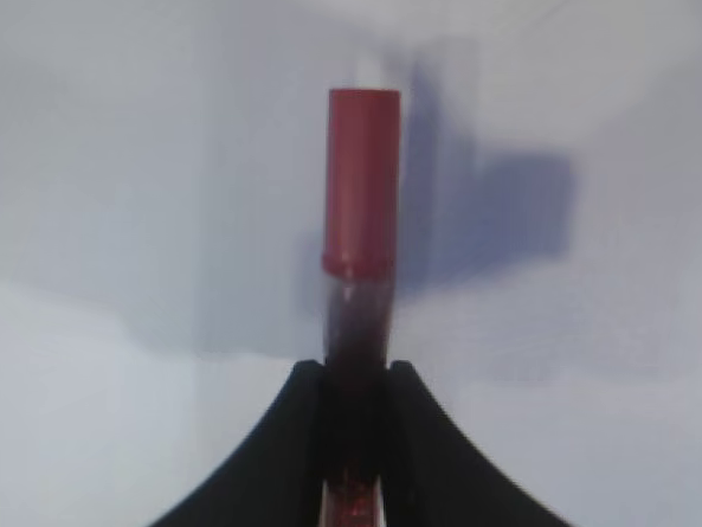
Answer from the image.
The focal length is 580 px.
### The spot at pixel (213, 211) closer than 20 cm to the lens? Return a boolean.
True

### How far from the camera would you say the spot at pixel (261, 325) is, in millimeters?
139 mm.

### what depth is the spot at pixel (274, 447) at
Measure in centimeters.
8.6 cm.

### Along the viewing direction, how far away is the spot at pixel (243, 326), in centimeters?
13.9 cm.

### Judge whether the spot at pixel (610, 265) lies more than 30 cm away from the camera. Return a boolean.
False

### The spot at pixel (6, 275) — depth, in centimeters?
13.3 cm.

